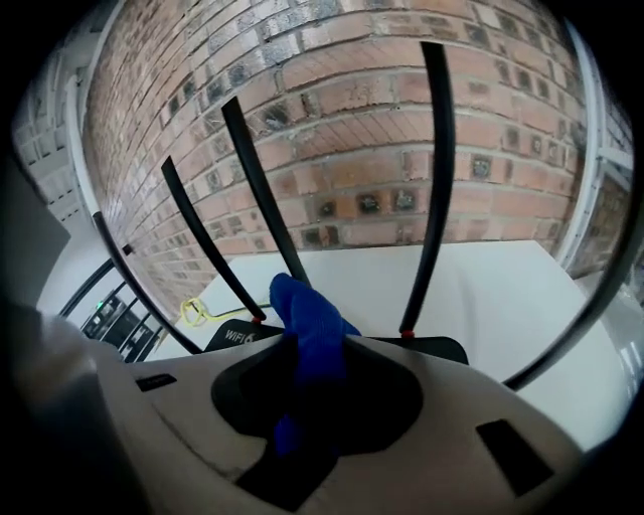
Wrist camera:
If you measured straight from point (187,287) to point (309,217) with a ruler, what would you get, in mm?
approx. 927 mm

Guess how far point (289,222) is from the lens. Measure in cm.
approx. 33.1 cm

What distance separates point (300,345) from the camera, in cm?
approx. 8.5 cm

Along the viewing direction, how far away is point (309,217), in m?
approx. 0.313 m

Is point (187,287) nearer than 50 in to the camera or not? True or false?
true

